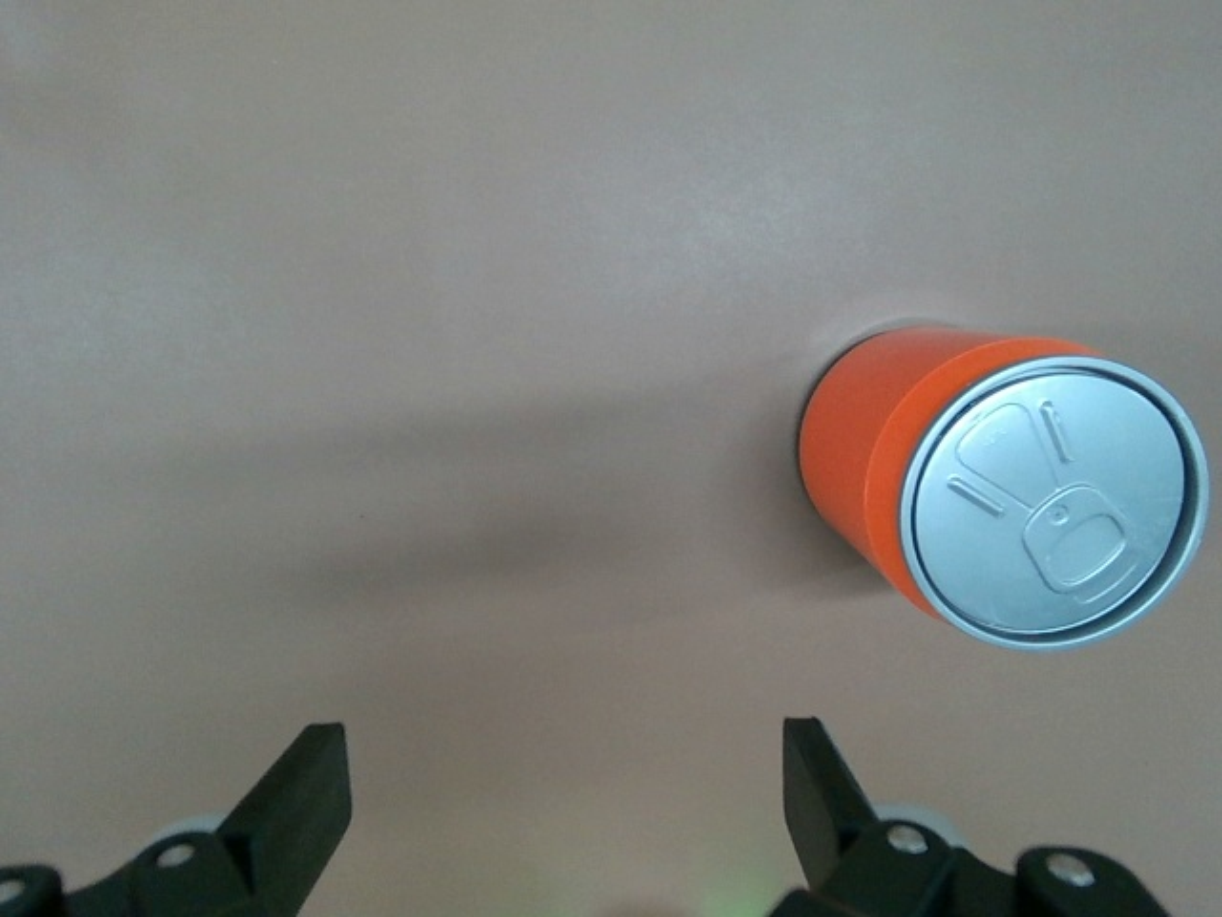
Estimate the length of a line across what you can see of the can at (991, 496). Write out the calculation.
Real span ~ 16.2 cm
Edge pixels: (932, 615), (1068, 343)
Span in pixels = sqrt((1068 - 932)**2 + (615 - 343)**2) = 304 px
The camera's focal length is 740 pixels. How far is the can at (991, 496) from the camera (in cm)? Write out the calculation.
Depth = focal length * real span / span in pixels = 740 * 16.2 / 304 = 39.4 cm
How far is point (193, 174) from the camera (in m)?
0.56
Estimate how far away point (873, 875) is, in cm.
10.0
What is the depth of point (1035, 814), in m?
0.66
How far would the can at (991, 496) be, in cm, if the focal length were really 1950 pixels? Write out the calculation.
Depth = focal length * real span / span in pixels = 1950 * 16.2 / 304 = 103.9 cm
